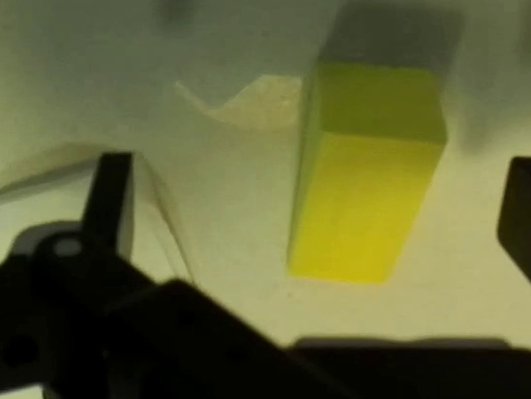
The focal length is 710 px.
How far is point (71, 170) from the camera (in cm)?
19.4
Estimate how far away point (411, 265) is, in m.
0.20
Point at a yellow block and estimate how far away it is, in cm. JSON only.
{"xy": [374, 123], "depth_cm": 16.7}
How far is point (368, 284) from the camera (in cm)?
20.7
